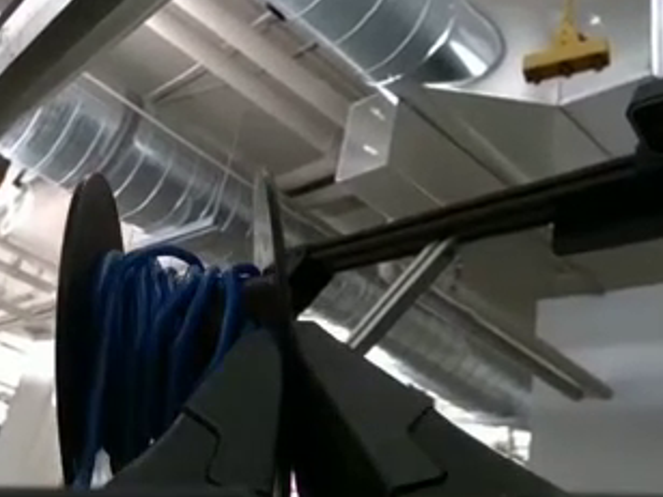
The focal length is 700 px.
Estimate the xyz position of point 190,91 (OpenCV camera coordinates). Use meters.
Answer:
(-0.574, -0.637, 2.764)

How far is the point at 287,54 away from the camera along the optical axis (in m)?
2.425

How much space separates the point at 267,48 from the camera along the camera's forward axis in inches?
93.01

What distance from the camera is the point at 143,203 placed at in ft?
9.144

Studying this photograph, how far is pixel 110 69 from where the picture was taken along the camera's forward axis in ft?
8.685

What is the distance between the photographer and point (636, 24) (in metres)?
1.698

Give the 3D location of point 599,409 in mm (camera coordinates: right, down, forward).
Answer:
(1269, 779, 3652)

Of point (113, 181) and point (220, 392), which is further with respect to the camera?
point (113, 181)

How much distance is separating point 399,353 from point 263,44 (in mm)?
1836

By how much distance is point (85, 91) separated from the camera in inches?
99.14

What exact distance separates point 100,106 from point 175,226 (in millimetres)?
619

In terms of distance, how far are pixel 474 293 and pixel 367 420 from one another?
10.721 ft

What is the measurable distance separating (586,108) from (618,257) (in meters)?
1.998

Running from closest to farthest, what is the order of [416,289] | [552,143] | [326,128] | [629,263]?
[416,289] < [552,143] < [326,128] < [629,263]

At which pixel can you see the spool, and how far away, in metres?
(153, 345), 0.114 metres

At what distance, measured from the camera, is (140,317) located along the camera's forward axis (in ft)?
0.386

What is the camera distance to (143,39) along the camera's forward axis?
98.76 inches

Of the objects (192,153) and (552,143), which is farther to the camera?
(192,153)
